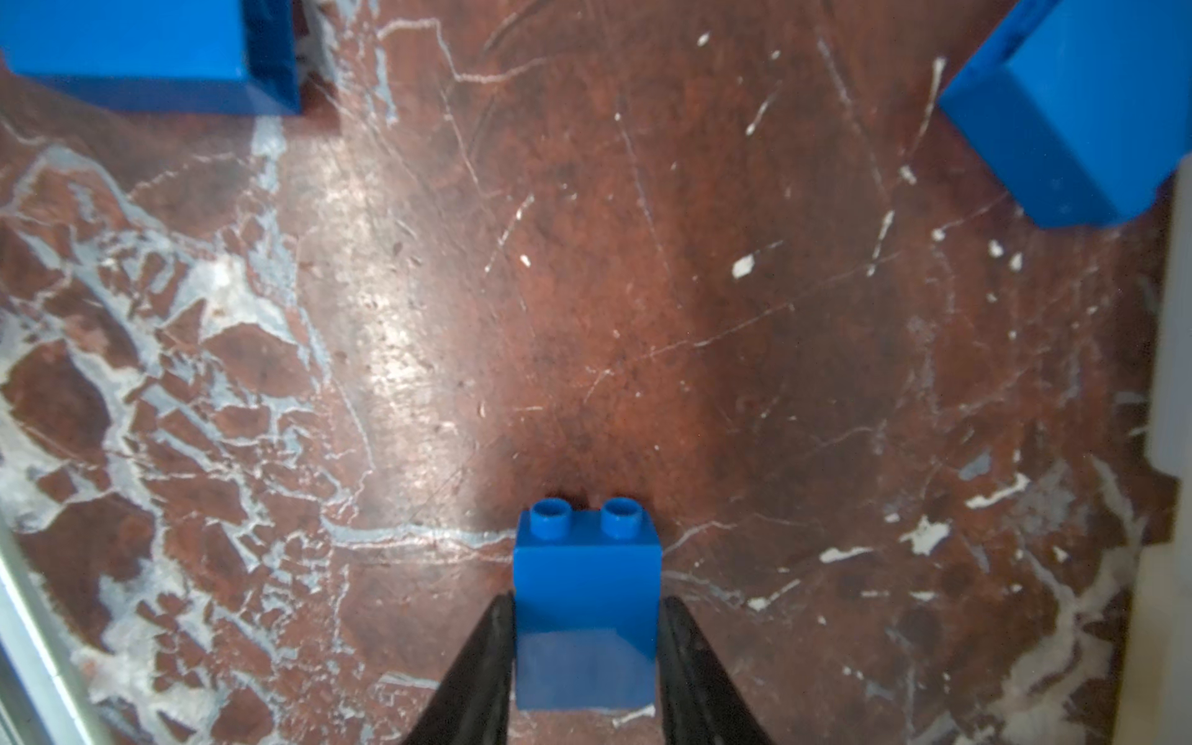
To slide the blue lego at column 585, row 557 toward the blue brick at column 130, row 55, which way should I push it, right or left, from the camera's view?
A) right
B) left
Answer: B)
If a divider is placed between the blue lego at column 585, row 557 and the blue brick at column 130, row 55, on which side of it in the image does the blue brick at column 130, row 55 end up, left or right?
A) left
B) right
Answer: A)
If the items were listed from top to bottom as they appear in the image, would the blue brick at column 130, row 55 come before the blue lego at column 585, row 557?
A) no
B) yes
Answer: B)
Treated as a south-up map, would the blue brick at column 130, row 55 lie to the south of the blue lego at column 585, row 557?
A) yes
B) no
Answer: A)
